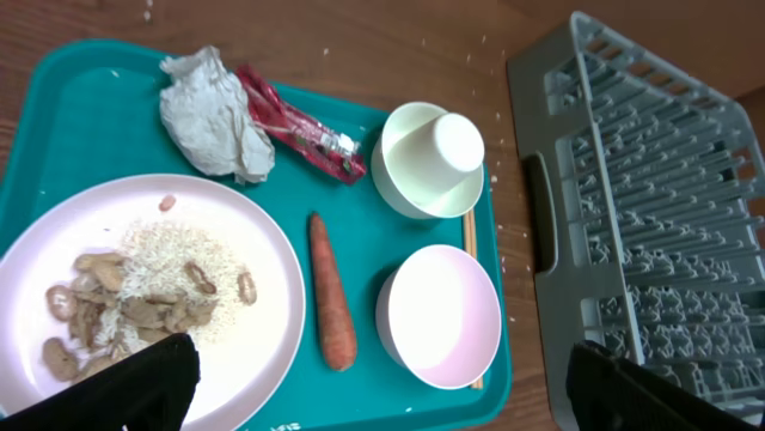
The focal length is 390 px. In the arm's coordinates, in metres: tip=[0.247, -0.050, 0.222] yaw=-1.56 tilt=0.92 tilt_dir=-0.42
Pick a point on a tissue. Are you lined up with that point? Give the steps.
Tissue: at (224, 144)
Going straight down, the gripper lands at: (231, 355)
Gap right in the image ≈ -0.030 m
Gap up in the image ≈ 0.153 m
Image right, in the arm's axes = (cos(yaw), sin(yaw)) = (cos(-1.56), sin(-1.56)) = (0.011, -1.000)
Image up, in the arm's axes = (-sin(yaw), cos(yaw)) = (1.000, 0.011)
Move = gap right × image right + gap up × image up = -0.030 × (0.011, -1.000) + 0.153 × (1.000, 0.011) = (0.153, 0.032) m
Goal = tip + move = (0.247, -0.050) + (0.153, 0.032) = (0.400, -0.018) m
Distance to move = √(0.153² + 0.032²) = 0.156 m
Lined up (within 0.02 m)? 0.156 ≥ 0.02, so no
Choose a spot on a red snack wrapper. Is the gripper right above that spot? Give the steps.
Red snack wrapper: at (328, 149)
Going straight down, the gripper lands at: (231, 355)
Gap right in the image ≈ 0.051 m
Gap up in the image ≈ 0.167 m
Image right, in the arm's axes = (cos(yaw), sin(yaw)) = (cos(-1.56), sin(-1.56)) = (0.011, -1.000)
Image up, in the arm's axes = (-sin(yaw), cos(yaw)) = (1.000, 0.011)
Move = gap right × image right + gap up × image up = 0.051 × (0.011, -1.000) + 0.167 × (1.000, 0.011) = (0.168, -0.049) m
Goal = tip + move = (0.247, -0.050) + (0.168, -0.049) = (0.415, -0.099) m
Distance to move = √(0.168² + (-0.049)²) = 0.175 m
Lined up (within 0.02 m)? 0.175 ≥ 0.02, so no
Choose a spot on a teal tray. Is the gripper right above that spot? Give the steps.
Teal tray: at (91, 137)
Going straight down, the gripper lands at: (231, 355)
Gap right in the image ≈ -0.117 m
Gap up in the image ≈ 0.148 m
Image right, in the arm's axes = (cos(yaw), sin(yaw)) = (cos(-1.56), sin(-1.56)) = (0.011, -1.000)
Image up, in the arm's axes = (-sin(yaw), cos(yaw)) = (1.000, 0.011)
Move = gap right × image right + gap up × image up = -0.117 × (0.011, -1.000) + 0.148 × (1.000, 0.011) = (0.147, 0.119) m
Goal = tip + move = (0.247, -0.050) + (0.147, 0.119) = (0.394, 0.069) m
Distance to move = √(0.147² + 0.119²) = 0.189 m
Lined up (within 0.02 m)? 0.189 ≥ 0.02, so no
